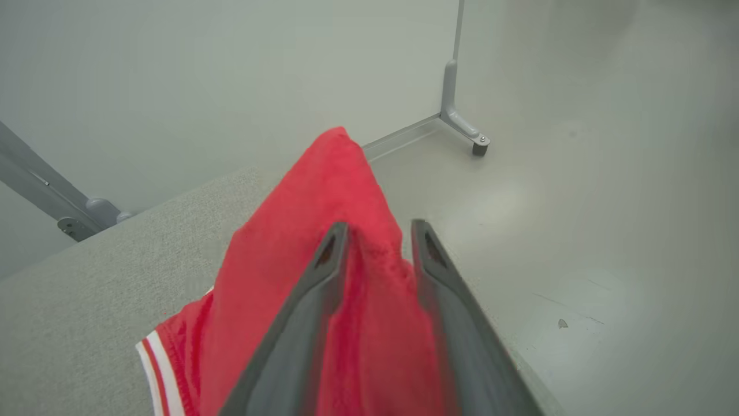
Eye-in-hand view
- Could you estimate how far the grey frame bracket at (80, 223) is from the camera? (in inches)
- 23.4 inches
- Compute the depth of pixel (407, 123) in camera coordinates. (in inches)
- 36.7 inches
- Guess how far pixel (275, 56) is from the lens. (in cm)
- 59.9 centimetres
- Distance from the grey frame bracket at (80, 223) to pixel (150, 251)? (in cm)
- 47.6 centimetres
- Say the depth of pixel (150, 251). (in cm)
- 31.1 centimetres
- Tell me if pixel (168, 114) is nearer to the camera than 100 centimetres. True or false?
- true
